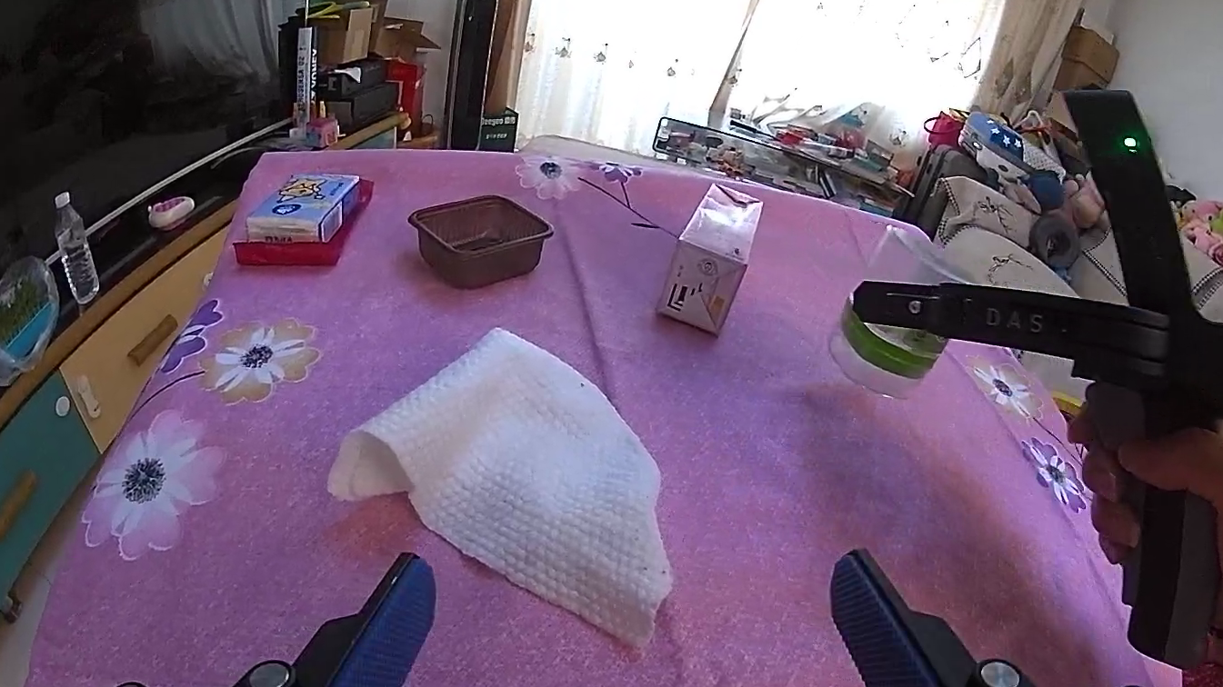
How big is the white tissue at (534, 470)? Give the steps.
Physical size ≈ 9.6 cm
Opposite edges: (397, 401), (658, 532)
Size in the image = √((658 − 397)² + (532 − 401)²) = 292 px
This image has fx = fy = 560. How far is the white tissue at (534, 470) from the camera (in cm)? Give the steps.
Distance from the camera = focal length × physical size / size in the image = 560 × 9.6 / 292 = 18.4 cm
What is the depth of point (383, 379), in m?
0.236
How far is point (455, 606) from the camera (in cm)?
16.8
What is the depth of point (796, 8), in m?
2.118
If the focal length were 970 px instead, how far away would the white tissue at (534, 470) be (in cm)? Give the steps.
Distance from the camera = focal length × physical size / size in the image = 970 × 9.6 / 292 = 31.9 cm
